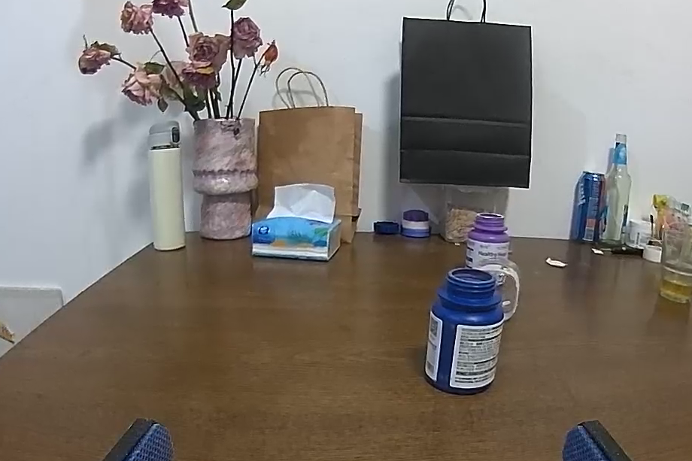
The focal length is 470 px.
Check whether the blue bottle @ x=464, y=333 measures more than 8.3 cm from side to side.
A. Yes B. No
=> B. No
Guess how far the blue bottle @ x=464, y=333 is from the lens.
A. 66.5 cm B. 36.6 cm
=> B. 36.6 cm
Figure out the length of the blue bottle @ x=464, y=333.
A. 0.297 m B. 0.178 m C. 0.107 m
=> C. 0.107 m
